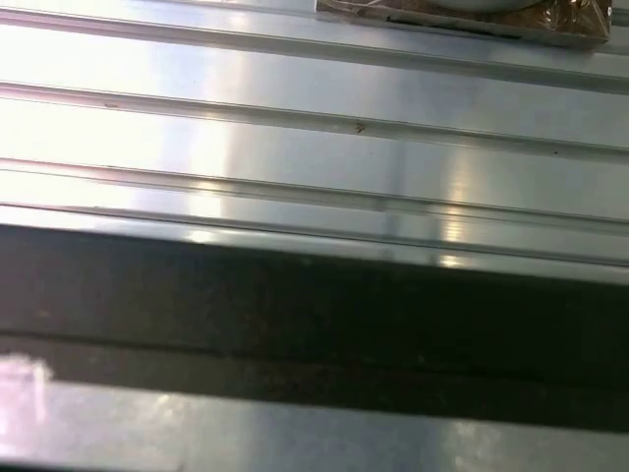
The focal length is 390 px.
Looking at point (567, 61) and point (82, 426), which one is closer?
point (82, 426)

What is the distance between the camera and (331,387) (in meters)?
0.186

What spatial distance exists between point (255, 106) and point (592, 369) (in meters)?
0.216

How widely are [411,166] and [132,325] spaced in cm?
16.5

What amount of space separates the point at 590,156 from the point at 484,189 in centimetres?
6.5

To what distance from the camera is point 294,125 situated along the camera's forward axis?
0.212m

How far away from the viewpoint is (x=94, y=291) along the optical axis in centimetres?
18.6

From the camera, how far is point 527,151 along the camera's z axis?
0.703 ft

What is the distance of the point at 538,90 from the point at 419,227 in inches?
4.14

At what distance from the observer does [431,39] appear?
216mm

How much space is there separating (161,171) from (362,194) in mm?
107

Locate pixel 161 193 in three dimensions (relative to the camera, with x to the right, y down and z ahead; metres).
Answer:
(-0.080, -0.025, 0.204)

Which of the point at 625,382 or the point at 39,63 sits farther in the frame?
the point at 39,63

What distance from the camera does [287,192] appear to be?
208mm

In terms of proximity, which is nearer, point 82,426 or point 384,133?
point 82,426

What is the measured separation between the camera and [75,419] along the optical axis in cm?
17.8

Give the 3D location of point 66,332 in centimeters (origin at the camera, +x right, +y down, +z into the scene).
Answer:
(-12.1, 4.5, 18.8)

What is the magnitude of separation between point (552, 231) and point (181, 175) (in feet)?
0.660

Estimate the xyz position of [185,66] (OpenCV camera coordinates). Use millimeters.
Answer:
(-70, -94, 209)

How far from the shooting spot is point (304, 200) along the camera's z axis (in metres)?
0.208

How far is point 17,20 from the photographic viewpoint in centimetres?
20.6
